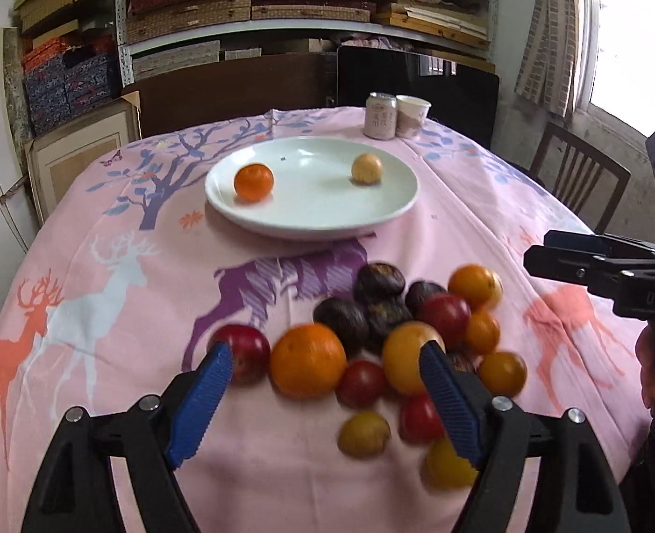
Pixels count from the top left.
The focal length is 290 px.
Q1. I want to know how far the surface at 546,429 is from the camera. [inches] No need to be exact.
A1. 2

Q2. The worktop near 110,299 — depth? [inches] No need to be exact.
A2. 8

Q3. Of the surface at 345,230 and the surface at 173,335, which is a longer way from the camera?
A3. surface at 345,230

Q4. What's the 3D distance the surface at 546,429 to the surface at 342,28? [inches] No need to be exact.
A4. 57

